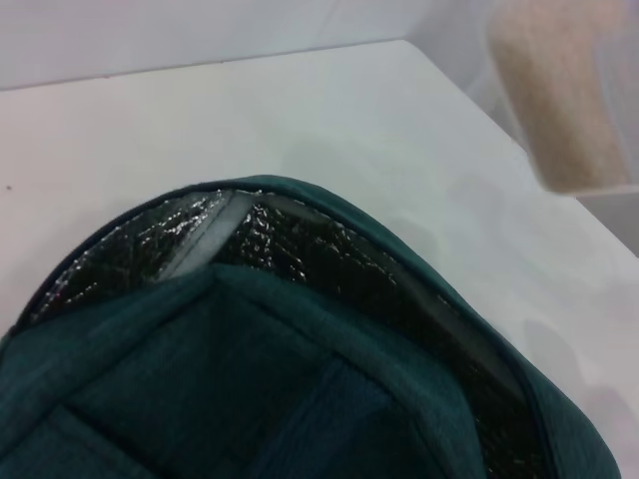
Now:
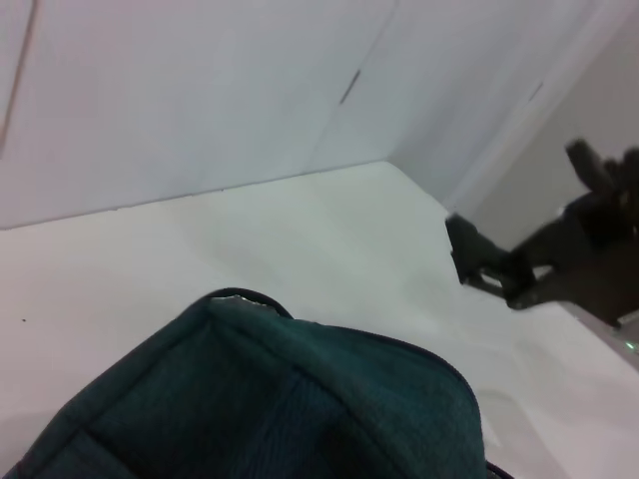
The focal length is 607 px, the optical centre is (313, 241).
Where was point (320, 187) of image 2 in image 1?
[332, 65]
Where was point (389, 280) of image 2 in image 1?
[398, 168]
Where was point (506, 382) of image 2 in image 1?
[511, 276]
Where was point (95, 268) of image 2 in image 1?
[82, 139]
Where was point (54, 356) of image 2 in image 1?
[38, 227]
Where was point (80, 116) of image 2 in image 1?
out of view
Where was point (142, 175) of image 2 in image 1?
[133, 38]
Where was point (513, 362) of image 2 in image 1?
[520, 256]
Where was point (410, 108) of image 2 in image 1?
out of view
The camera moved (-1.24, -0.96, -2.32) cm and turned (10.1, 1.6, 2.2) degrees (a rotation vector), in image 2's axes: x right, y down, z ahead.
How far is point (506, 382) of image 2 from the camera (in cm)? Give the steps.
Match in image 1: (511, 276)
Lens distortion: small
With the camera's turn undone = (511, 276) rotated by (-10.1, -1.6, -2.2) degrees = (500, 377)
Shift in x = 500 - 506 = -6 px, too small to triangulate
Depth ≈ 60.9 cm
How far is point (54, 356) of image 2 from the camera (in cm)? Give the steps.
Match in image 1: (38, 227)
Lens distortion: small
With the camera's turn undone = (38, 227) rotated by (-10.1, -1.6, -2.2) degrees = (15, 347)
Shift in x = 15 - 54 = -39 px
Pixels from centre = 15 - 313 = -298 px
Depth = (focal length × move right - pixels from centre × move ahead) / shift = (607 × (-1.24) - (-298) × (-2.32)) / (-39) = (-752.68 - 691.36) / (-39) = -1444.04 / (-39) = 37.0 cm
